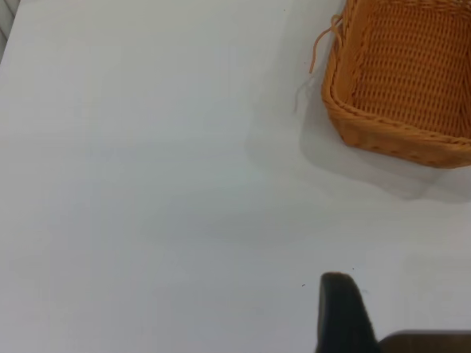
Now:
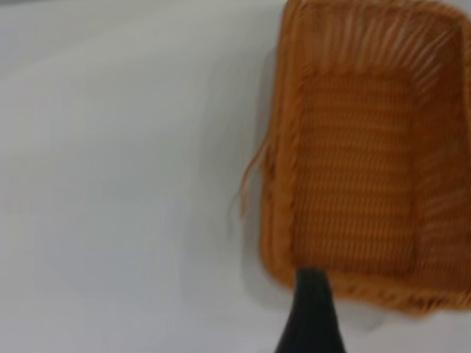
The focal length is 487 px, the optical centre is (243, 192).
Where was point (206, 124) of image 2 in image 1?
[287, 28]
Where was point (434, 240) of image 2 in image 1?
out of view
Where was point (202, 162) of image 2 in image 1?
[279, 54]
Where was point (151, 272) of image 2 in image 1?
[224, 125]
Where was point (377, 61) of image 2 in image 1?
out of view
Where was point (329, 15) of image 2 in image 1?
out of view
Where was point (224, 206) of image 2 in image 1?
[293, 88]
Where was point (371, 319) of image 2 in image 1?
[410, 191]
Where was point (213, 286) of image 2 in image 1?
[274, 144]
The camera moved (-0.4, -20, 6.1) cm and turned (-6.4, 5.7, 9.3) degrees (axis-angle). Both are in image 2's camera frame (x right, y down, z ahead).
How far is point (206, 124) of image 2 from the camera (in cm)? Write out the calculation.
In image 1: (287, 28)
Lens distortion: small
Without the rotation = (287, 28) rotated by (6.4, -5.7, -9.3) degrees = (207, -36)
Shift in y = -36 - 124 = -160 px
Pixels from centre = -36 - 192 = -228 px
Depth = (focal length × move down - pixels from centre × move ahead) / shift = (487 × (-20) - (-228) × 6.1) / (-160) = (-9740 - (-1390.8)) / (-160) = -8349.2 / (-160) = 52.2 cm
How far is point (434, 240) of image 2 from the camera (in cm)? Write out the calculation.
In image 1: out of view, so can't triangulate
Depth by eye ≈ 45.9 cm
